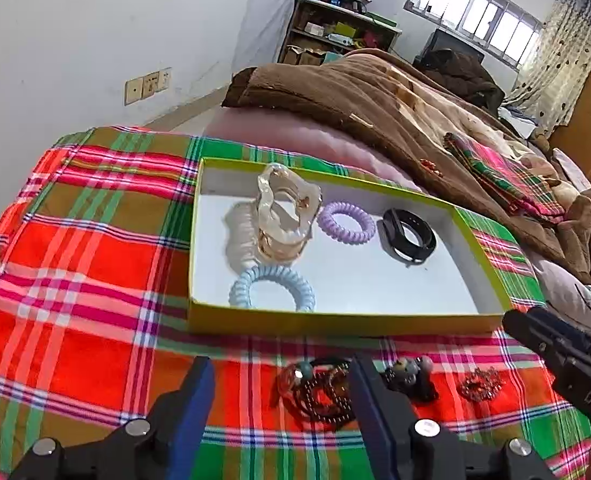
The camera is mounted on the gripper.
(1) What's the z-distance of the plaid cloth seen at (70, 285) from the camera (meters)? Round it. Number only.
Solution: 0.18
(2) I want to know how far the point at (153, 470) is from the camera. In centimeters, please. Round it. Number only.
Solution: 6
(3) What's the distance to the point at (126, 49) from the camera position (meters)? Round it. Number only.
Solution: 0.84
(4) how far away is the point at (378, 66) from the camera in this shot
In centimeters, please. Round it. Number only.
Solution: 101
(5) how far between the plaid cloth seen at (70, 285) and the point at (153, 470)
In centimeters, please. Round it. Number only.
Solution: 16
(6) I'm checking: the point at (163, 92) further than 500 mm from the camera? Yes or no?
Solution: yes
